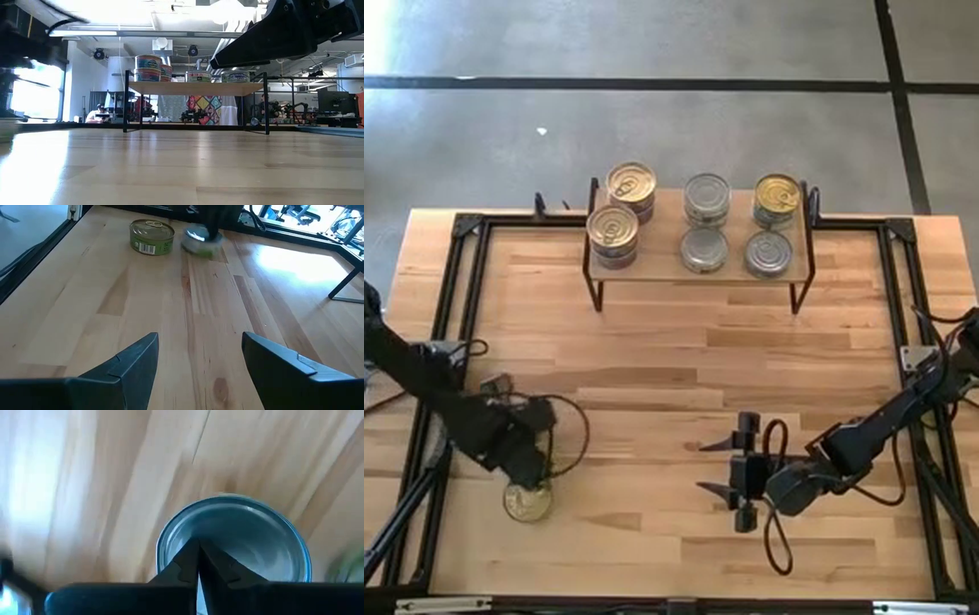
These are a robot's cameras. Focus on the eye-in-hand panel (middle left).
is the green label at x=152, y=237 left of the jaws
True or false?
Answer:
True
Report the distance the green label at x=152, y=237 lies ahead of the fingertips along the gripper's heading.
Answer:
~25.6cm
